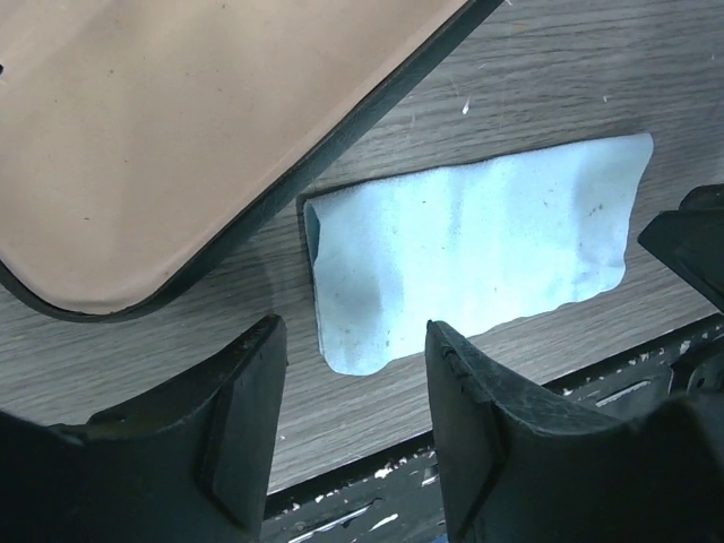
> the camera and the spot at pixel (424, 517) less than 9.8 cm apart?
No.
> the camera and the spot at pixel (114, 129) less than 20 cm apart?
Yes.
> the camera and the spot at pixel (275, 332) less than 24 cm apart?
Yes.
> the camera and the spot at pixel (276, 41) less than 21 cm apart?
Yes.
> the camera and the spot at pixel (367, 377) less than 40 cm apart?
Yes.
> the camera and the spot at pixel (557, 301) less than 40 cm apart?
Yes.
